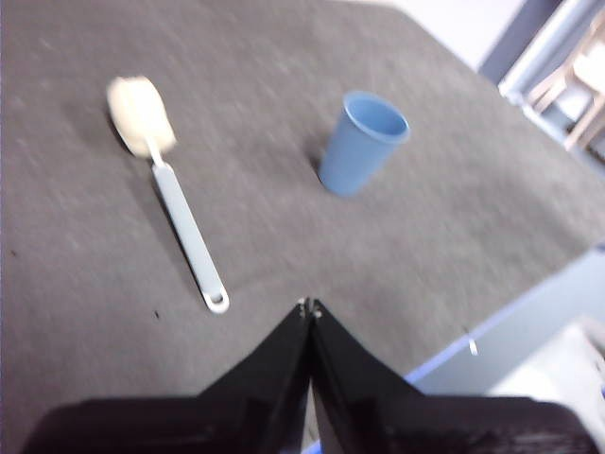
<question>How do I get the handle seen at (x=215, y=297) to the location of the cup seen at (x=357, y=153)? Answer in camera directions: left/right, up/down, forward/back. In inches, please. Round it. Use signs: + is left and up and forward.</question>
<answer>(-5, 6, 4)</answer>
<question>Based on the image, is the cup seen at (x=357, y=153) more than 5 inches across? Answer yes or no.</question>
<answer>No</answer>
